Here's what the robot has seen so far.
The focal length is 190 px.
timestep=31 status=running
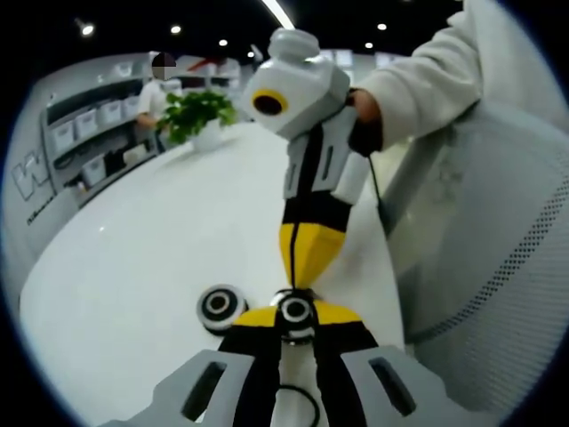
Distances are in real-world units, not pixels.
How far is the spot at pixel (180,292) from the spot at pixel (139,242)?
158 mm
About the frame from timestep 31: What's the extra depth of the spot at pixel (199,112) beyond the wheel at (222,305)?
470 mm
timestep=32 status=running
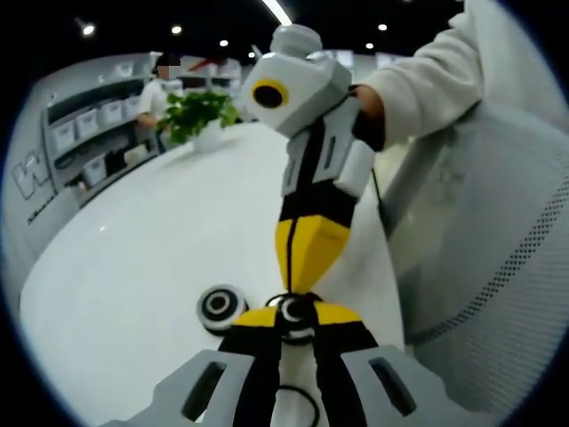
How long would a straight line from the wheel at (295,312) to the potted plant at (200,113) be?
771 mm
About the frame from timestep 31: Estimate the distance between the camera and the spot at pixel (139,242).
236 mm
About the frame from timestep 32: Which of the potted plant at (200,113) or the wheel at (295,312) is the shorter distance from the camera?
the wheel
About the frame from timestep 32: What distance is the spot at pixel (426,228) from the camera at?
180 mm
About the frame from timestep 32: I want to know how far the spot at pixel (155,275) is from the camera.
179 mm
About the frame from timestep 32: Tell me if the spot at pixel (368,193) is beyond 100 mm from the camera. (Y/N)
Y
